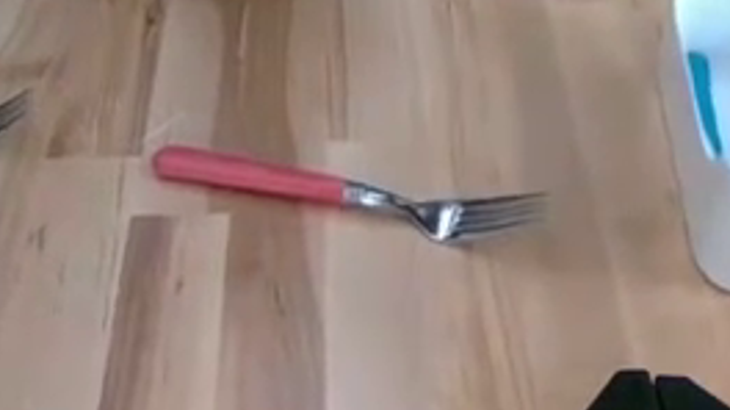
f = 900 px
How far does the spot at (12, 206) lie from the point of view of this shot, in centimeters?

Approximately 46.1 centimetres.

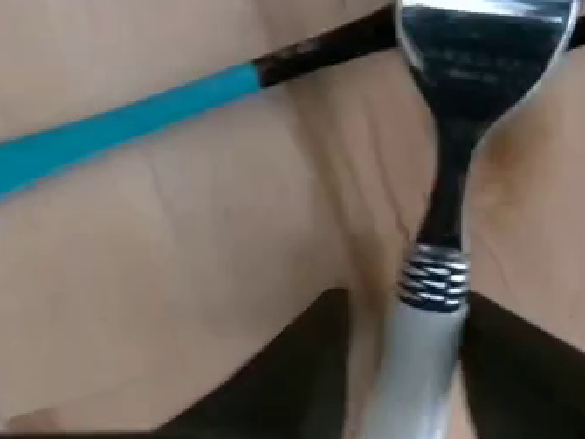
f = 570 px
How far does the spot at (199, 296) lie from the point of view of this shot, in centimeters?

Approximately 10.7 centimetres.

